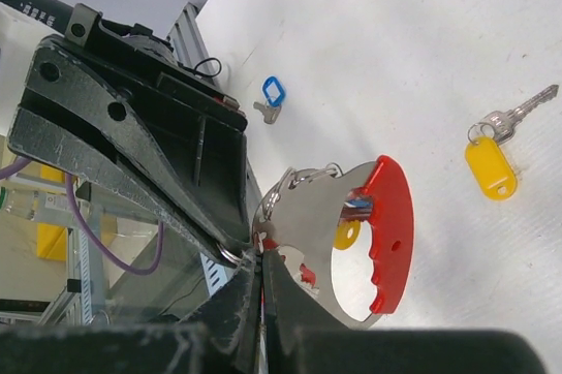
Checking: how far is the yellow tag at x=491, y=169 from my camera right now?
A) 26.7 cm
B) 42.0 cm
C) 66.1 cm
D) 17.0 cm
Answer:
A
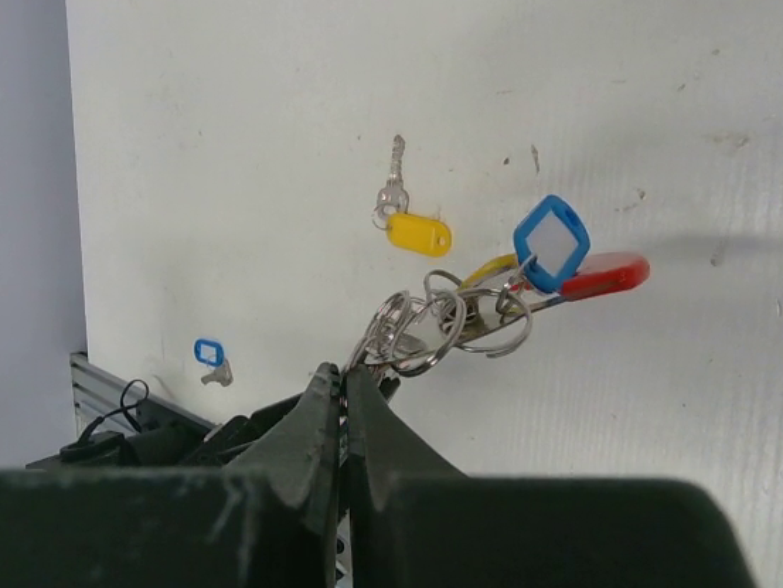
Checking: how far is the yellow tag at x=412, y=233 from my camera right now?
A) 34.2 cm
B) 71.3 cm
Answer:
A
